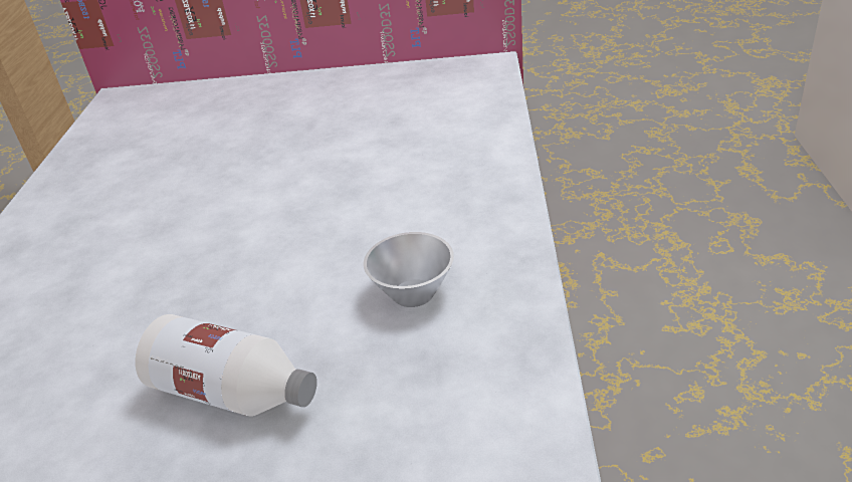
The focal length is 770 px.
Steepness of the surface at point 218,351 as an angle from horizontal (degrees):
17
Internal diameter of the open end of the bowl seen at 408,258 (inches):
3.3
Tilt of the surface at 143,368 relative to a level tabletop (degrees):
70
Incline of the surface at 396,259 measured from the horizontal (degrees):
62
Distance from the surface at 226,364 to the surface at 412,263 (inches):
9.2
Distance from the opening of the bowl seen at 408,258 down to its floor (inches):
1.7
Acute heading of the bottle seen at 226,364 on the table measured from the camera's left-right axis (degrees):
23
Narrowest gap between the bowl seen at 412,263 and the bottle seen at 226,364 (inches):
4.4
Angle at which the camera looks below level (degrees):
36
